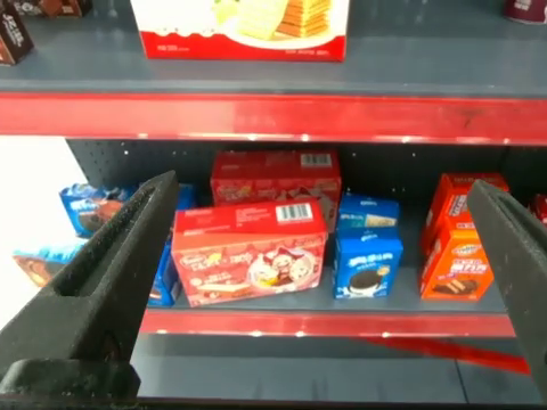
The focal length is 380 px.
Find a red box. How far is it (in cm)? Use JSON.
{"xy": [251, 253], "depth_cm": 56.1}
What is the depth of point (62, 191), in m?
0.706
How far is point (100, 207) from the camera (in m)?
0.692
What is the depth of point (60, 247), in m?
0.648
